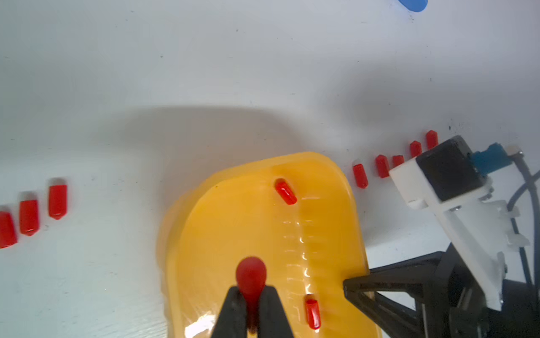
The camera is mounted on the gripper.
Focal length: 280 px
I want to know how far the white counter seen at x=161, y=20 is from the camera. about 24.3 centimetres
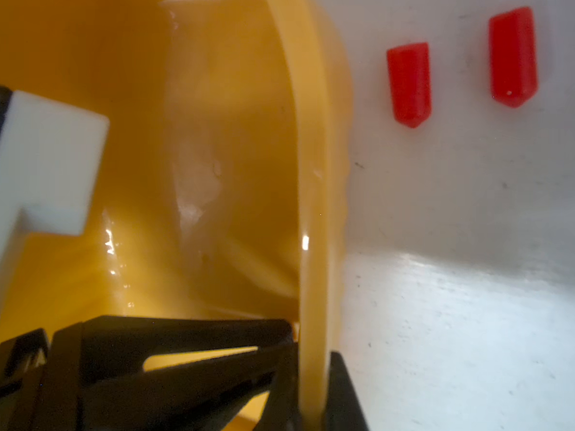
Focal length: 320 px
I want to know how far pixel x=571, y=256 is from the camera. about 10.2 centimetres
